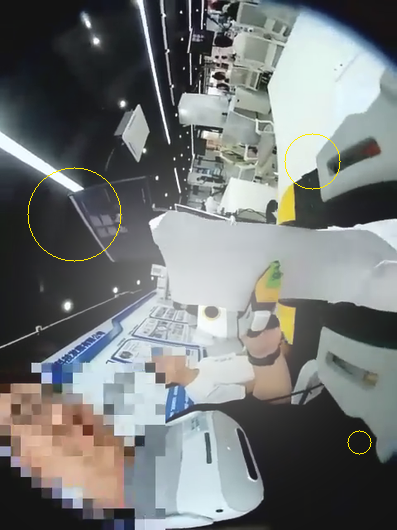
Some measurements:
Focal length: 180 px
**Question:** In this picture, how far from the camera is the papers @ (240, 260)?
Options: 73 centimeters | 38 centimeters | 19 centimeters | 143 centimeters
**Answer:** 19 centimeters

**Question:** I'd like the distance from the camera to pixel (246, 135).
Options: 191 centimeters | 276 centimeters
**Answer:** 191 centimeters

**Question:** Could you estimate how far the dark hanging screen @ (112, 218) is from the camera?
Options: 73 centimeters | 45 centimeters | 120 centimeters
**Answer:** 73 centimeters

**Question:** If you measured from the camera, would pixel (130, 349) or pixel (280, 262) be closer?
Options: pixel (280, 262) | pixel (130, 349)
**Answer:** pixel (280, 262)

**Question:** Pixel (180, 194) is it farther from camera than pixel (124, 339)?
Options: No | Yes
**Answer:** Yes

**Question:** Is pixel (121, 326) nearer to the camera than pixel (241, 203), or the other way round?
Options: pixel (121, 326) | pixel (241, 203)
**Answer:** pixel (241, 203)

